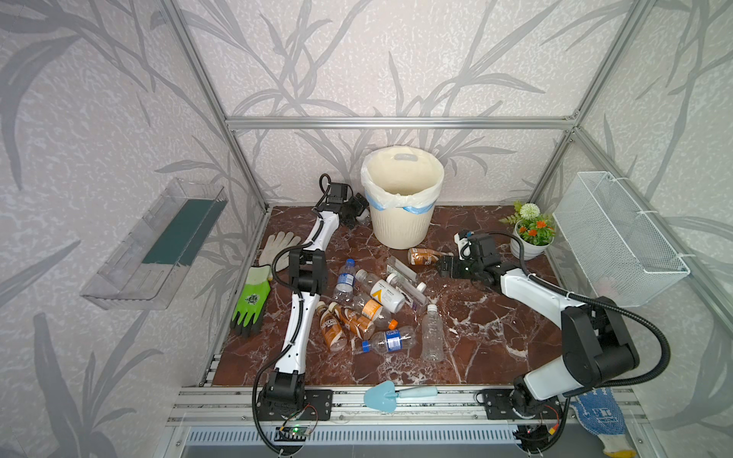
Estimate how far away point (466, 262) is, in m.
0.81
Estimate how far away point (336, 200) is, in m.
0.96
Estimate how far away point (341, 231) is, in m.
1.15
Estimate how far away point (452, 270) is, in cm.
82.2
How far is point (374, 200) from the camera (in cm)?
89.2
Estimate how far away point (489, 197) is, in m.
1.28
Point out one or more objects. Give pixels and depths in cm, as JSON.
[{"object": "brown coffee drink bottle", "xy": [416, 256], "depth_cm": 100.1}, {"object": "white ribbed trash bin", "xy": [402, 193], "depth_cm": 85.7}, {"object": "empty clear bottle white cap", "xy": [432, 317], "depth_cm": 89.1}, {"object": "translucent white bin liner", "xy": [415, 176], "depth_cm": 106.7}, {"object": "brown bottle white cap", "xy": [331, 327], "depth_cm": 84.2}]
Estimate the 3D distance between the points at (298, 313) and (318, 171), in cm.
63.4
